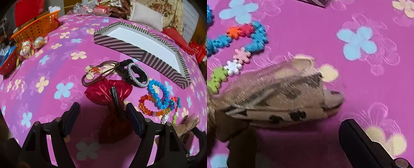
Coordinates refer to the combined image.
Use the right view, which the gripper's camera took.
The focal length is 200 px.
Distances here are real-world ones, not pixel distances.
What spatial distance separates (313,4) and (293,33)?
46mm

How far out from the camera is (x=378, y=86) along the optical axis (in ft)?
0.491

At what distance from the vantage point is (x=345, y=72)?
15.2cm

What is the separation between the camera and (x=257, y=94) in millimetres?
96

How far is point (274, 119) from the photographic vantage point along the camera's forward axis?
9.7cm

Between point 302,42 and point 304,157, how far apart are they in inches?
3.58

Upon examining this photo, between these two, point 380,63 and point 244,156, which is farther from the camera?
point 380,63

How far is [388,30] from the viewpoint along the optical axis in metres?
0.182

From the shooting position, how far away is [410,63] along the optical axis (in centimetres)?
16.6

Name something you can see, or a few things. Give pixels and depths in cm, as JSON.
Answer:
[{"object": "gauzy leopard-print scrunchie", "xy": [219, 110], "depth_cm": 9.3}]

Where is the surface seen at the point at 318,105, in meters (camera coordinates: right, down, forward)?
(0.004, 0.011, 0.099)

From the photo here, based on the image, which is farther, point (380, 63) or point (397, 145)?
point (380, 63)

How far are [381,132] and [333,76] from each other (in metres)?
0.055

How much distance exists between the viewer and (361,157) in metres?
0.091

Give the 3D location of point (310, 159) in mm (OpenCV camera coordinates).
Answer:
(2, 47, 118)

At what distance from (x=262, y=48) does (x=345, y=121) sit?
85 mm

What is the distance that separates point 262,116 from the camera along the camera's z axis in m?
0.095
